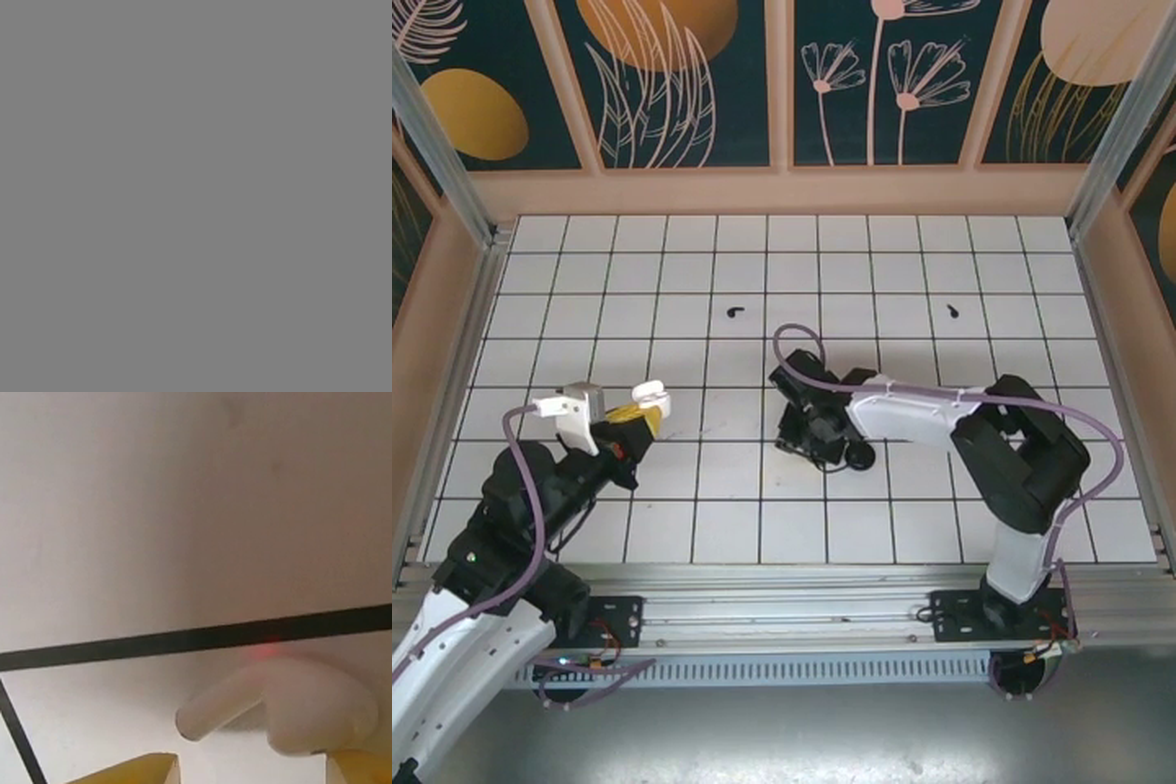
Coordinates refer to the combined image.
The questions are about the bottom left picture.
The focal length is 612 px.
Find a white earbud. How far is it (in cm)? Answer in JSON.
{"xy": [281, 704], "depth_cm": 9.5}
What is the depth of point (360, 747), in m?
0.094
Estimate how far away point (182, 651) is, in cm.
9.9
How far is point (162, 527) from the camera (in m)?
0.092
